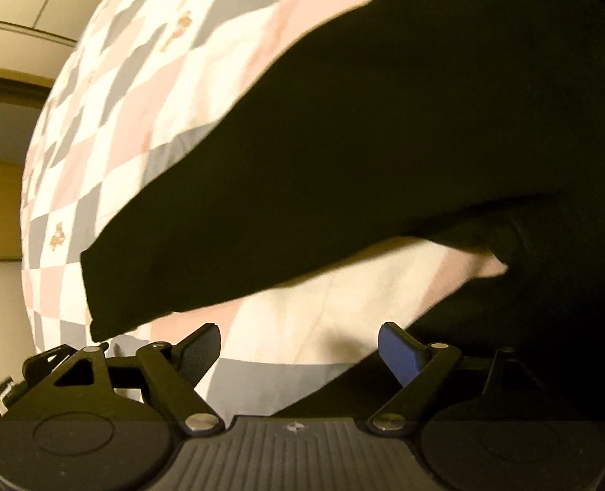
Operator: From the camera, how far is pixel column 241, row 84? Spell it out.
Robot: twenty-six centimetres
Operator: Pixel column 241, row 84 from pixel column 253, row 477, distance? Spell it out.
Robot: twenty-nine centimetres
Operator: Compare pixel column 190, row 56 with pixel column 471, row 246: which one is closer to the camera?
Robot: pixel column 471, row 246
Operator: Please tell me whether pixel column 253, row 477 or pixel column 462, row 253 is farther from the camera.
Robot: pixel column 462, row 253
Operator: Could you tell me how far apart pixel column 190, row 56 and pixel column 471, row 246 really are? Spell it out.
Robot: thirty-five centimetres
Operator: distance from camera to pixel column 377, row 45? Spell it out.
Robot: eighteen centimetres
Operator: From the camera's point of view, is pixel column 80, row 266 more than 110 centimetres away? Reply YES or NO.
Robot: NO
